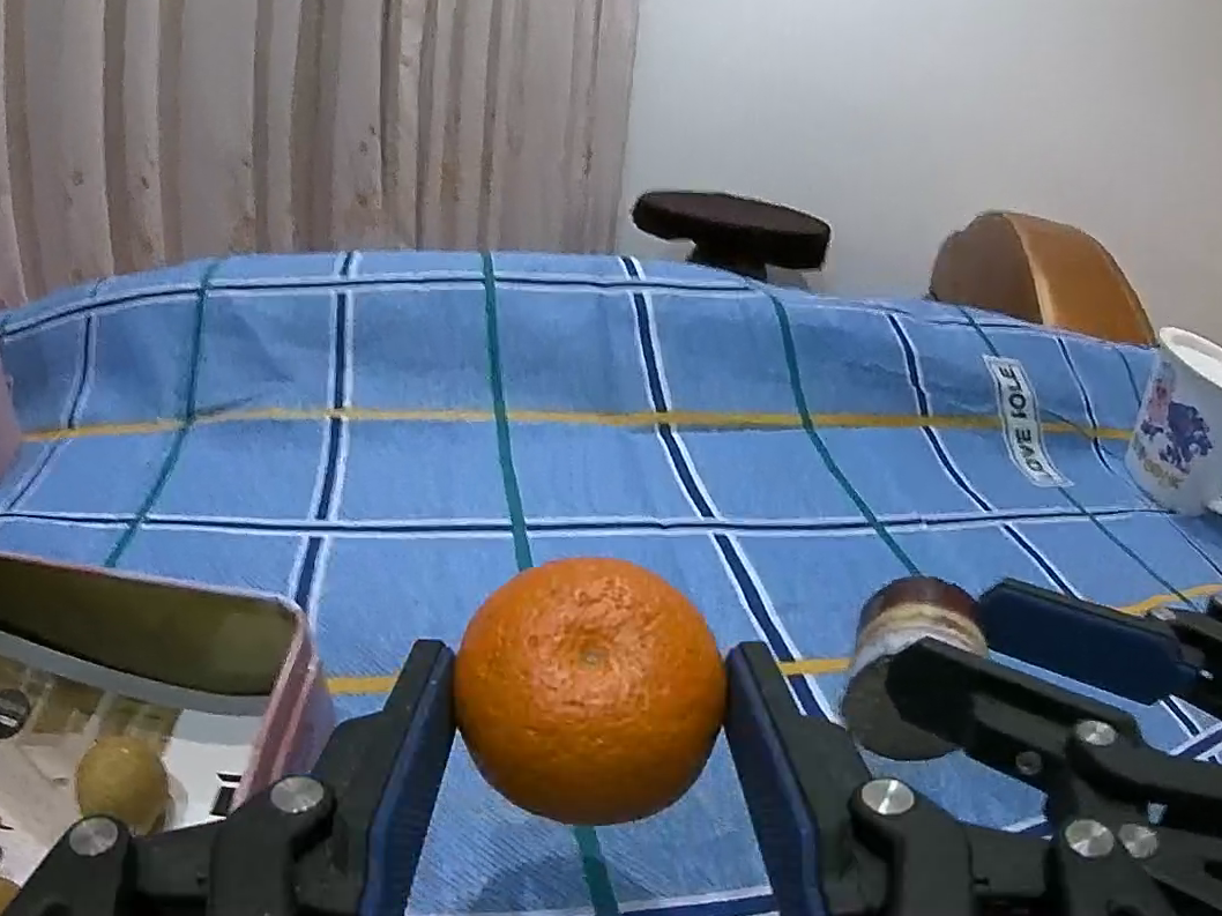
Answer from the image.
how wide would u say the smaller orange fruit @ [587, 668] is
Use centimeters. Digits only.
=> 4.3
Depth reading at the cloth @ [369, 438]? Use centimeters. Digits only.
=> 30.8
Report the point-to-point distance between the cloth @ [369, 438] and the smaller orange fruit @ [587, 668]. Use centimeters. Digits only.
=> 23.0
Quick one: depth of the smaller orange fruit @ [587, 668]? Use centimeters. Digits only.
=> 10.5
